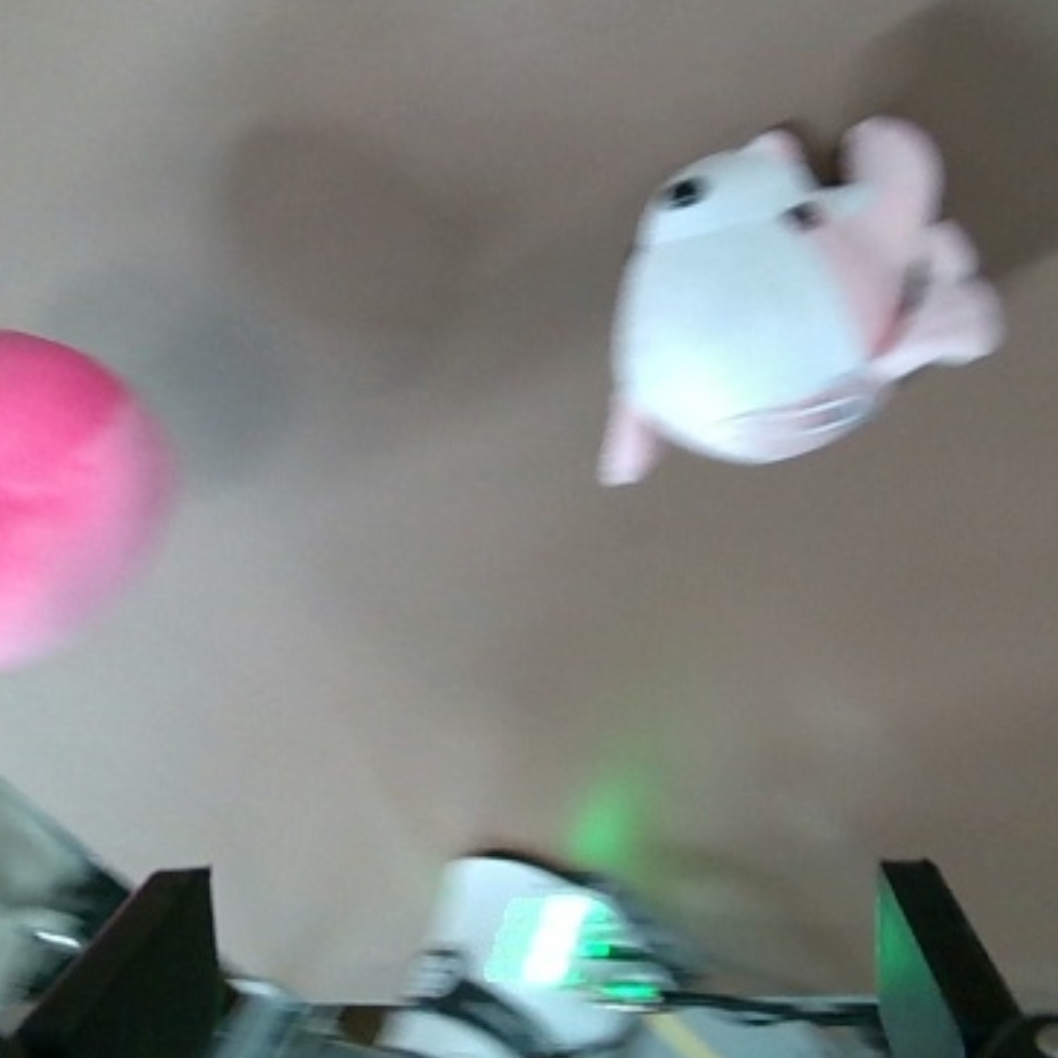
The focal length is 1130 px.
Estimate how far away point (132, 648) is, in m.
1.004
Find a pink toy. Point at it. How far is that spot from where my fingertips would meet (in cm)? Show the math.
Where the fingertips would meet: at (547, 884), depth ~ 16.4 cm
Pink toy: at (785, 295), depth ~ 38.3 cm
Ahead = object depth - fingertip depth = 38.3 - 16.4 = 21.9 cm
Right of the fingertips ~ 6.6 cm
Down from the fingertips ~ -12.0 cm
Total distance = sqrt(ahead**2 + right**2 + down**2) = sqrt(21.9**2 + 6.6**2 + (-12.0)**2) = 25.8 cm
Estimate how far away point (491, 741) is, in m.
0.896
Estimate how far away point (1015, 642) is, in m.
0.645
